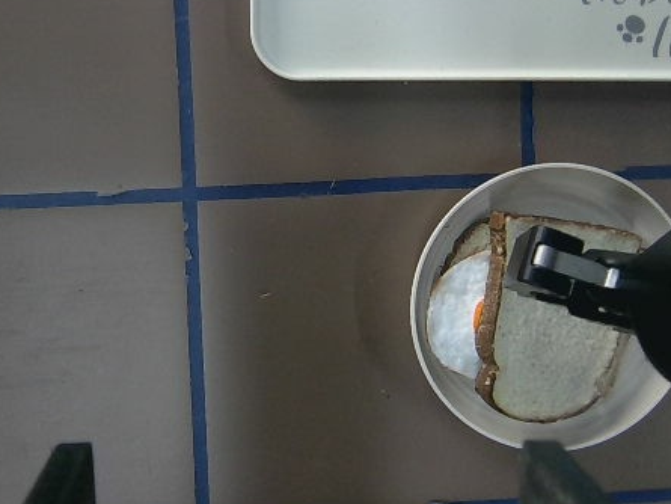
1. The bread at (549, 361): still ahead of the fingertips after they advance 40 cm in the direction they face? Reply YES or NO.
NO
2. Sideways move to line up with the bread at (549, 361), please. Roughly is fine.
19 cm to the right, more or less.
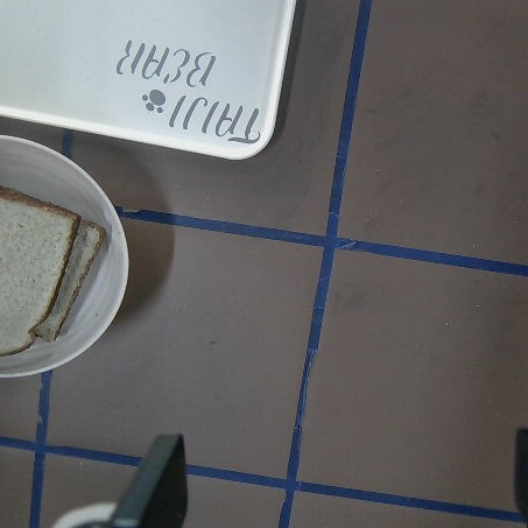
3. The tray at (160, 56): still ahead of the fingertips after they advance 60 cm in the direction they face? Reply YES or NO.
NO
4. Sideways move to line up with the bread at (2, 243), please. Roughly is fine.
27 cm to the left, more or less.
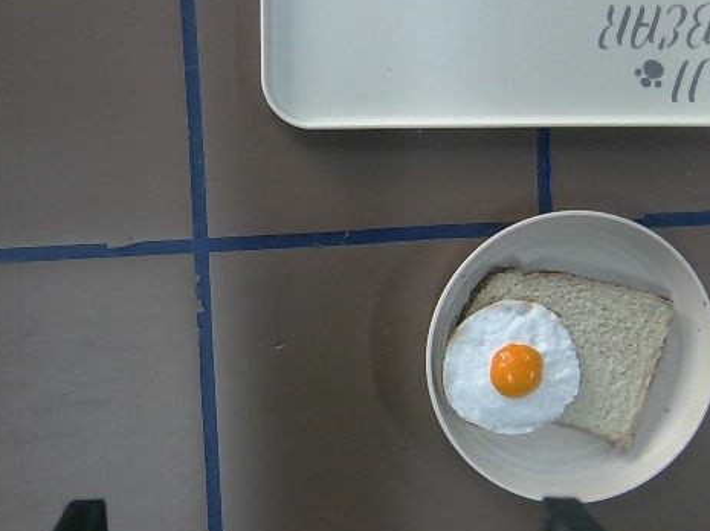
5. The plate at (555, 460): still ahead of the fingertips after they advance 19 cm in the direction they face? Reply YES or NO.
YES
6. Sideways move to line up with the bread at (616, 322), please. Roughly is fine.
23 cm to the right, more or less.
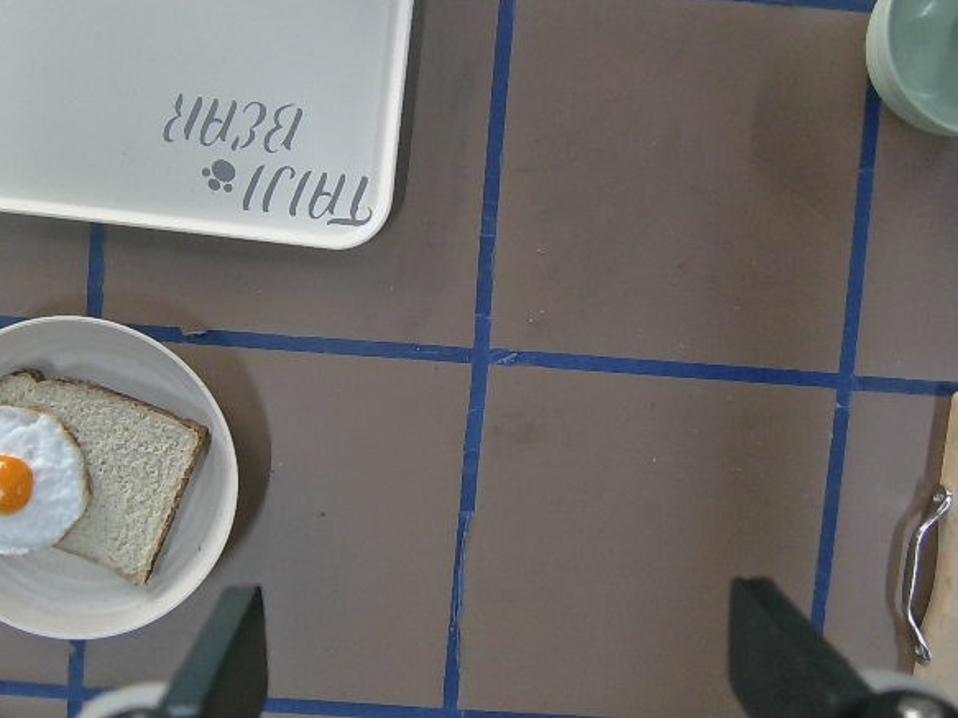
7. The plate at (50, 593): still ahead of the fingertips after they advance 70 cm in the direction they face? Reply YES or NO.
NO
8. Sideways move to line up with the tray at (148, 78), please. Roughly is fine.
19 cm to the left, more or less.
